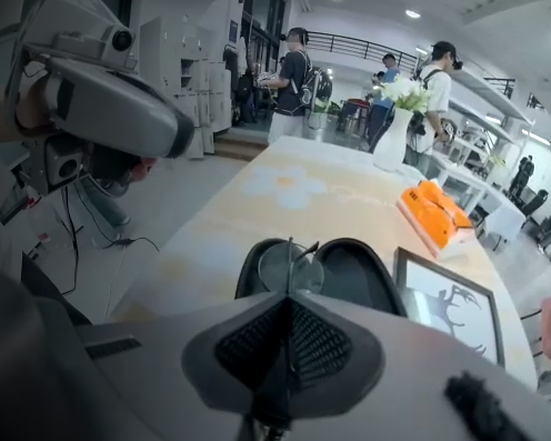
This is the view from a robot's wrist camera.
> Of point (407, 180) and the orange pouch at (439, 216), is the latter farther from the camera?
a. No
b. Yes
a
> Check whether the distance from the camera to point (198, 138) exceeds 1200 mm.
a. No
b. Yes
b
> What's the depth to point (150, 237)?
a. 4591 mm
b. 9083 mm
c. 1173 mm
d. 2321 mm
c
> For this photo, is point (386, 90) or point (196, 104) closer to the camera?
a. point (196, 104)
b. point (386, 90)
b
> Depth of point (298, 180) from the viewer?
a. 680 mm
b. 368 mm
b
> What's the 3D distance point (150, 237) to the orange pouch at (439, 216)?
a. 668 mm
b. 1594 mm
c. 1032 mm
b
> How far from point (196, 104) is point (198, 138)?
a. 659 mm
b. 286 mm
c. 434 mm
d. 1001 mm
c
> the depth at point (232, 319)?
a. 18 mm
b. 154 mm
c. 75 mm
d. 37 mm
c
